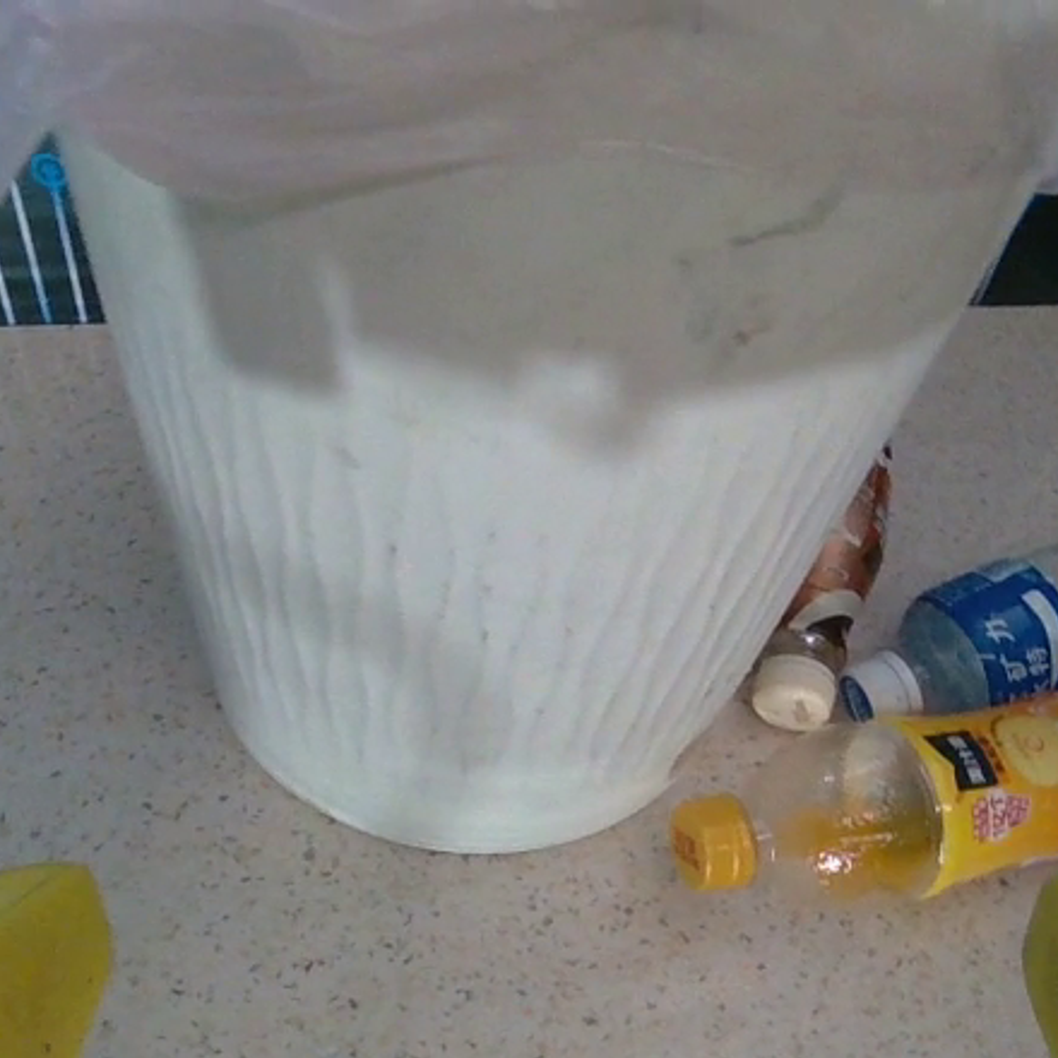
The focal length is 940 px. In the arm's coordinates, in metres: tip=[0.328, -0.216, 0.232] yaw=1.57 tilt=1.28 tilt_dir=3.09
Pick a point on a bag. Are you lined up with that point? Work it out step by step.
Bag: pixel (575, 97)
Where the gripper would land if lowered vertically: below the picture
Offset right in the picture ~ -0.007 m
Offset up in the picture ~ 0.097 m
Picture right, in the arm's axes = (cos(yaw), sin(yaw)) = (cos(1.57), sin(1.57)) = (0.001, 1.000)
Picture up, in the arm's axes = (-sin(yaw), cos(yaw)) = (-1.000, 0.001)
Move = offset right * picture right + offset up * picture up = -0.007 * (0.001, 1.000) + 0.097 * (-1.000, 0.001) = (-0.097, -0.007) m
Target = tip + move = (0.328, -0.216) + (-0.097, -0.007) = (0.231, -0.223) m
Distance to move = sqrt((-0.097)**2 + (-0.007)**2) = 0.097 m
Lined up (within 0.02 m)? 0.097 >= 0.02, so no
